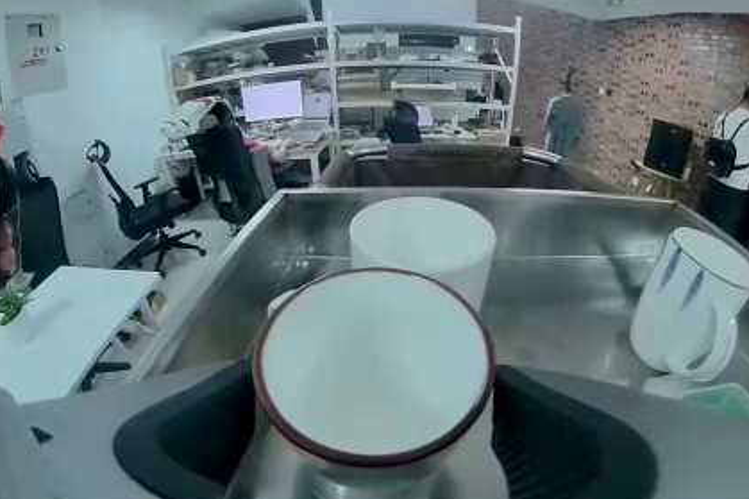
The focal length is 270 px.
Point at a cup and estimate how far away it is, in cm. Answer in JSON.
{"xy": [437, 238], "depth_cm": 14.1}
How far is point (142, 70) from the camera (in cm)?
203.6
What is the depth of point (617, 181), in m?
2.82
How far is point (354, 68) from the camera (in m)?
2.56
